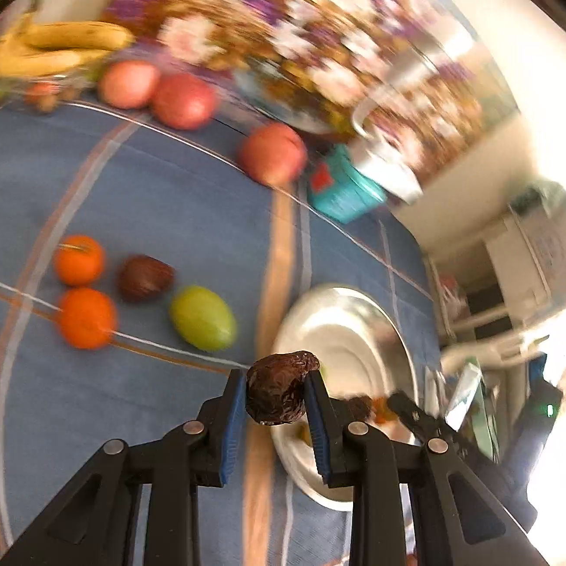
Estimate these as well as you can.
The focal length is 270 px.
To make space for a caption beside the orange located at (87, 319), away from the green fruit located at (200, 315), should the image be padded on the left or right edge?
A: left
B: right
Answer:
A
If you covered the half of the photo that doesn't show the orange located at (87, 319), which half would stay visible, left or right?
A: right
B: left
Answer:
B
